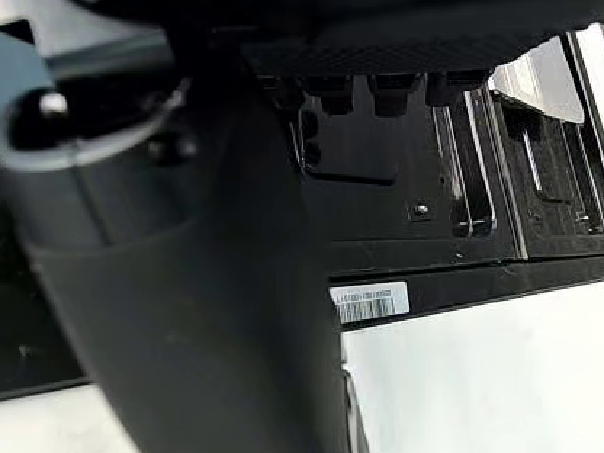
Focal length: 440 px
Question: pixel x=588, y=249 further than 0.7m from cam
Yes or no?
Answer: no

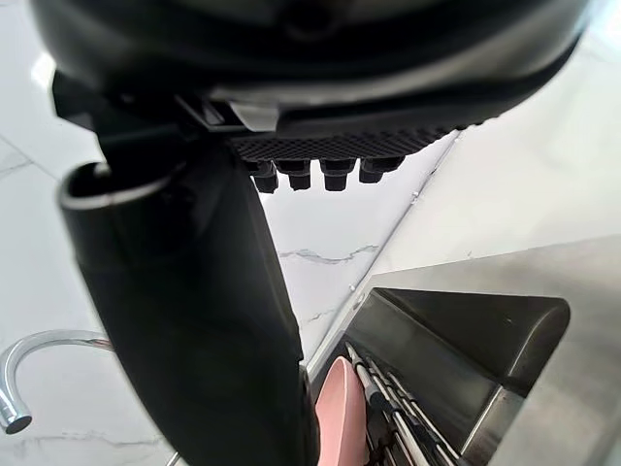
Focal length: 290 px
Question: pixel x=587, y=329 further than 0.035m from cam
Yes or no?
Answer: yes

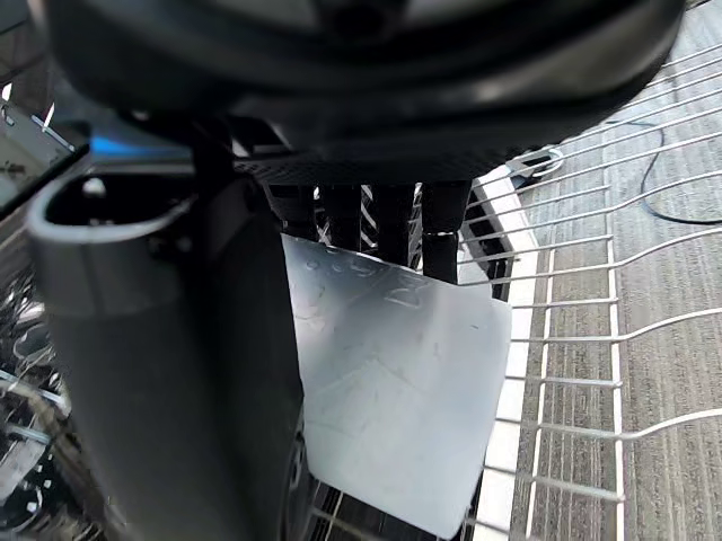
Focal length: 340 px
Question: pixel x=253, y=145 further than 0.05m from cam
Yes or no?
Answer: yes

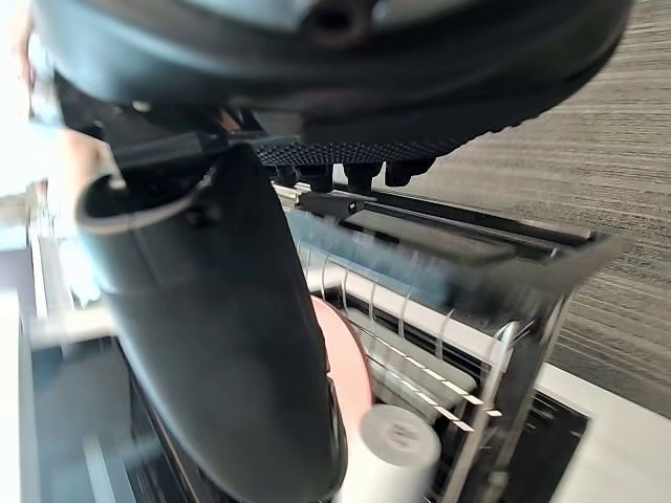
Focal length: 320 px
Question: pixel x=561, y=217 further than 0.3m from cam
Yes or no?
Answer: yes

